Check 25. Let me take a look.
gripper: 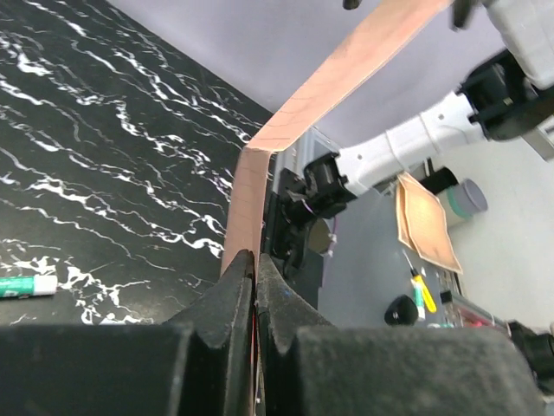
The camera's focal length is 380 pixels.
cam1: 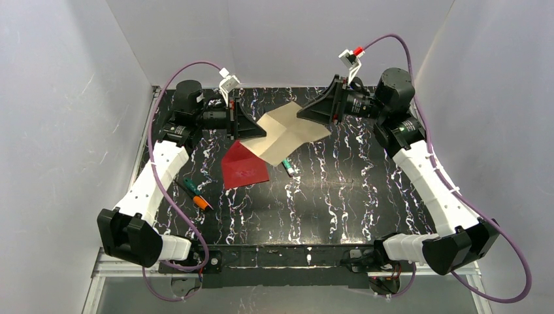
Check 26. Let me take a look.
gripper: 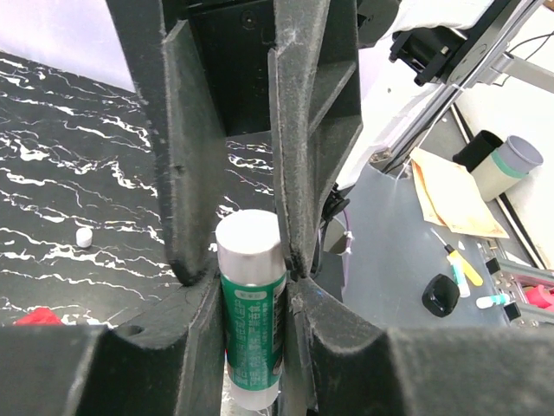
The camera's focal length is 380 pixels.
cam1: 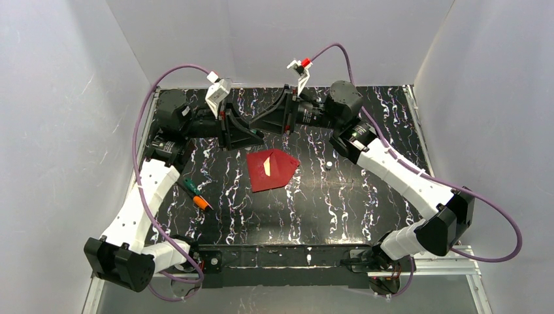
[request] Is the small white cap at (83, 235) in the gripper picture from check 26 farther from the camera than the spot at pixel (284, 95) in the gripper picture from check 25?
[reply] No
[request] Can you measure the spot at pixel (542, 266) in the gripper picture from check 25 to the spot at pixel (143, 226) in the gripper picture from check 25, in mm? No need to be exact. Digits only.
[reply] 2483
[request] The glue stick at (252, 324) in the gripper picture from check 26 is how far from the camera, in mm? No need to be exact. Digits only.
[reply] 107
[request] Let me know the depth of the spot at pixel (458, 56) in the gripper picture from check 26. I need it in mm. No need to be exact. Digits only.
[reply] 442
